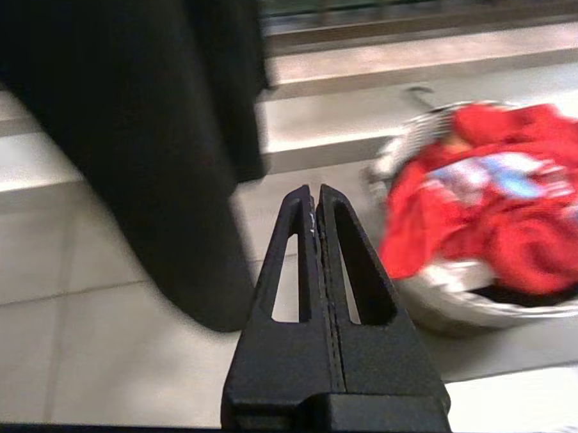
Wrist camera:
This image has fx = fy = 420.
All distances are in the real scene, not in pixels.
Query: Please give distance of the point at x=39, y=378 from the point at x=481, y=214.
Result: 77.0 cm
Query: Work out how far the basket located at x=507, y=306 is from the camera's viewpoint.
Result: 50.7 cm
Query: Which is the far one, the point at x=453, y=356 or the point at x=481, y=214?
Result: the point at x=453, y=356
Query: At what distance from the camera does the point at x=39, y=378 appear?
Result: 73.0 cm
